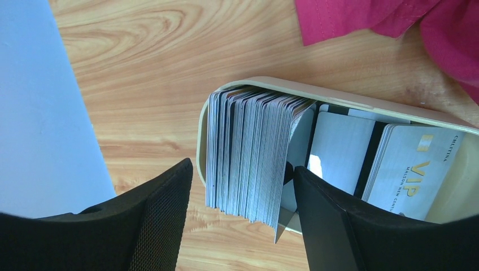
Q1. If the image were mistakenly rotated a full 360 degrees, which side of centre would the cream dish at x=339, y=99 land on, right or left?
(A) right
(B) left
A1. A

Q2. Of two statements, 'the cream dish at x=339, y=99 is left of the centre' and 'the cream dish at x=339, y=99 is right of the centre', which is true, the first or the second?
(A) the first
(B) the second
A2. B

